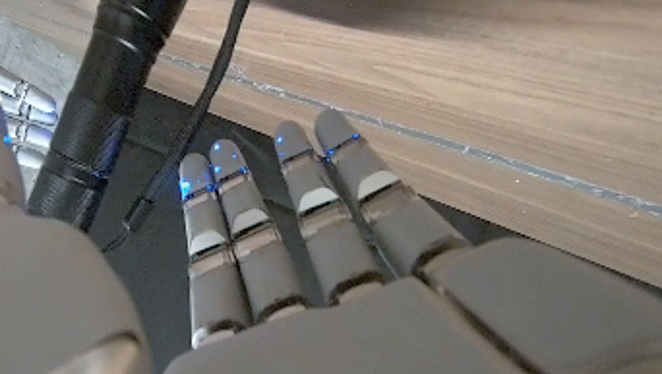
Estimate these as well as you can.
Prompt: Estimate the camera's range to the black flashlight located at (113, 45).
Response: The depth is 15.6 cm.

Prompt: I'd like the distance from the camera to the point at (31, 55).
Response: Its depth is about 76.7 cm.

Prompt: Distance from camera: which is greater, the point at (70, 194) or the point at (355, 113)?
Response: That would be the point at (355, 113).

Prompt: Tell me the distance from the viewpoint to the point at (93, 121).
Response: 15.2 cm or so.

Prompt: Find the difference in distance from the camera, the point at (529, 148) versus the point at (316, 14).
Response: I'd say 6.2 cm.

